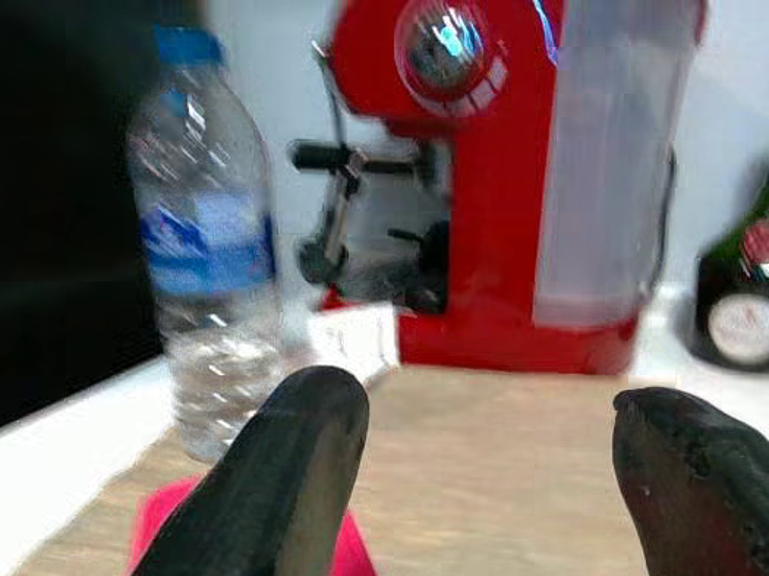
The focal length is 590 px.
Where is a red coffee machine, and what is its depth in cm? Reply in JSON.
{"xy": [550, 98], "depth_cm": 37.6}
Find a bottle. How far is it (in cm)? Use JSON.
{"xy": [198, 161], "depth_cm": 26.8}
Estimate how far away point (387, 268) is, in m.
0.59
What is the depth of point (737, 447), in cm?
7.2
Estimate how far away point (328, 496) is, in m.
0.08
